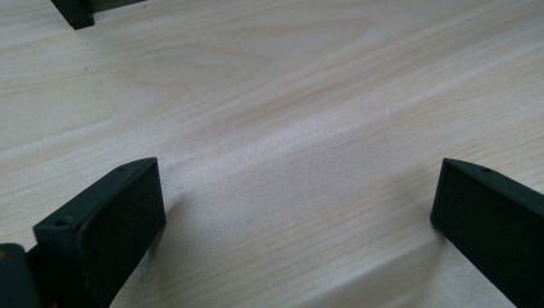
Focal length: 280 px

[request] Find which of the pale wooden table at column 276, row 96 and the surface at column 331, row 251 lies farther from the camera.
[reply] The pale wooden table at column 276, row 96
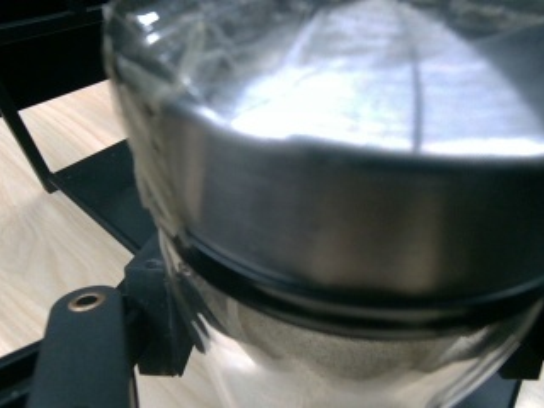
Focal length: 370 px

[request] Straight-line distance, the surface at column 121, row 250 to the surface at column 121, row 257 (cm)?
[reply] About 0.7 centimetres
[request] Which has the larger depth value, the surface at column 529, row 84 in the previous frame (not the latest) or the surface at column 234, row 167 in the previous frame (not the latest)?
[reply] The surface at column 529, row 84 in the previous frame (not the latest)
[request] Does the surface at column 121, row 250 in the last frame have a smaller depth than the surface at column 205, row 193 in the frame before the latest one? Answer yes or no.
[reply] No
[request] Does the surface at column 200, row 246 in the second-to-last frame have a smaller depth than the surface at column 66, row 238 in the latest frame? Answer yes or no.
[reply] Yes
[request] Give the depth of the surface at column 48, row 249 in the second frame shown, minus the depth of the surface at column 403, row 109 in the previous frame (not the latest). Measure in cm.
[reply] 14.1 centimetres
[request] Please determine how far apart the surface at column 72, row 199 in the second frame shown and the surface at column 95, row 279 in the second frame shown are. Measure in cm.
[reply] About 8.6 centimetres
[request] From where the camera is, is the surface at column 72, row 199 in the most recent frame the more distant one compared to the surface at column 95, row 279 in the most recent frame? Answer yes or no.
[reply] Yes
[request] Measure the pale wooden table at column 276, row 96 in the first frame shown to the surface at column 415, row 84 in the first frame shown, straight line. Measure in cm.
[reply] About 8.0 centimetres
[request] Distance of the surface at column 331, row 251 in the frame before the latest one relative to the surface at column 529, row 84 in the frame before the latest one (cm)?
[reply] About 15.1 centimetres
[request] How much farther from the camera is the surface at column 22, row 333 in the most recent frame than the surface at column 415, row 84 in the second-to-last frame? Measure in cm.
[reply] 8.3 centimetres
